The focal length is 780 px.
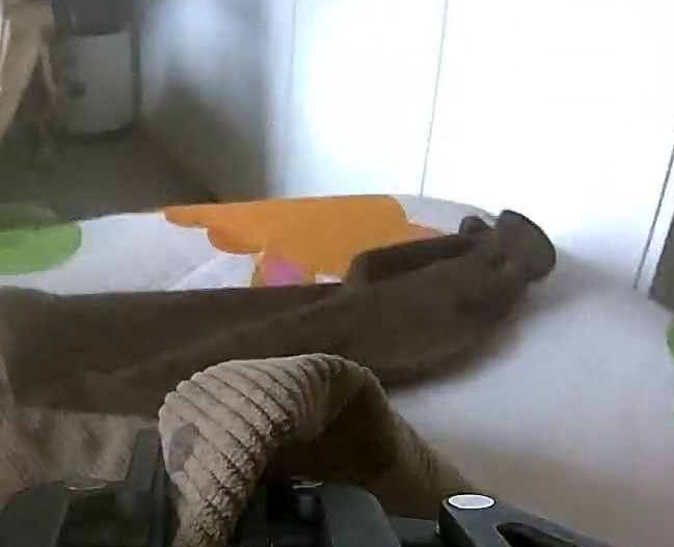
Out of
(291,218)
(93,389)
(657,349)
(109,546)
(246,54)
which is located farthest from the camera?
(246,54)

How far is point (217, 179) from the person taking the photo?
65.97 inches

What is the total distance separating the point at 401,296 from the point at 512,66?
0.566 metres

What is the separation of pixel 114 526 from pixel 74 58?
1.895m

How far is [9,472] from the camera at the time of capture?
0.291m

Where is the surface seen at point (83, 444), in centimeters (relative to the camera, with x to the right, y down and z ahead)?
(-10.5, 7.3, 31.2)

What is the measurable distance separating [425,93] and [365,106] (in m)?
0.147

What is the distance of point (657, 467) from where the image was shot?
37.9cm

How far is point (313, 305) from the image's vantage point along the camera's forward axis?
427 millimetres

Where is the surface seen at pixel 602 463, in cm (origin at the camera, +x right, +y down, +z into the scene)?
(14.0, 9.6, 38.0)

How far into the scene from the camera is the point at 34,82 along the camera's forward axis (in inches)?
42.38

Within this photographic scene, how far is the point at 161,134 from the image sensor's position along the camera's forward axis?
1.897 m

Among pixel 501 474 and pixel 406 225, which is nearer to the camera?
pixel 501 474

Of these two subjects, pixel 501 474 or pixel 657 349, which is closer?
pixel 501 474

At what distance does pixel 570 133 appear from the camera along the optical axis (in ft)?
2.804

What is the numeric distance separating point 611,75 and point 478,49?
0.680 ft

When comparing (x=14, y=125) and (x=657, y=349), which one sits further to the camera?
(x=14, y=125)

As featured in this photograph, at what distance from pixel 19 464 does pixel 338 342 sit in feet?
0.572

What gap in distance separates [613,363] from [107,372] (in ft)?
0.961

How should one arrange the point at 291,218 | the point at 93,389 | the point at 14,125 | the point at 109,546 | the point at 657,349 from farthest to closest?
the point at 14,125 > the point at 291,218 > the point at 657,349 > the point at 93,389 > the point at 109,546

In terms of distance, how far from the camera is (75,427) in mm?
318

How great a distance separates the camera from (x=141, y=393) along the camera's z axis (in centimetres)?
34.1

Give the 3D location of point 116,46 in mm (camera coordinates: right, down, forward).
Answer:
(-537, -572, 1841)
